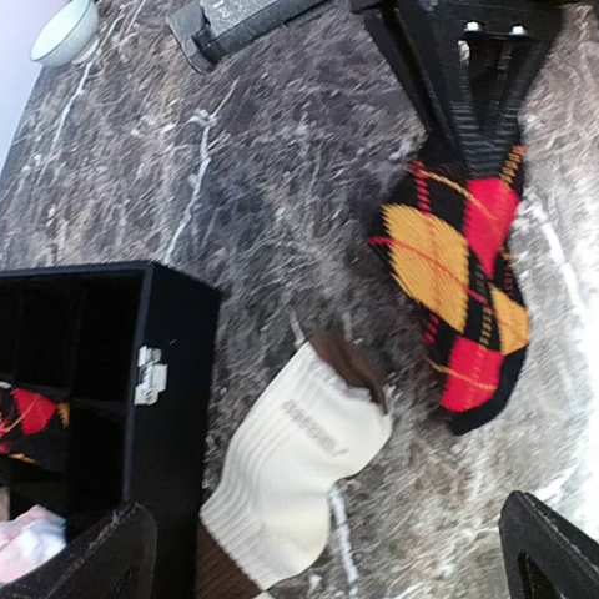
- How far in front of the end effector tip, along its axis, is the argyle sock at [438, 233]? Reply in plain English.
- The argyle sock at [438, 233]: 9.0 cm.
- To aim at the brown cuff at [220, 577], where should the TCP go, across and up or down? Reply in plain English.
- Needs 6.9 cm left and 18.0 cm down to point at the brown cuff at [220, 577].
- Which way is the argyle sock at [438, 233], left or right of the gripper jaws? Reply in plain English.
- Should be right.
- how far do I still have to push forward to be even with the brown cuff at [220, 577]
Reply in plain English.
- The brown cuff at [220, 577] is 8.3 cm ahead.
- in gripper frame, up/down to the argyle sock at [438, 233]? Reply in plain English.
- Move 4.7 cm up.
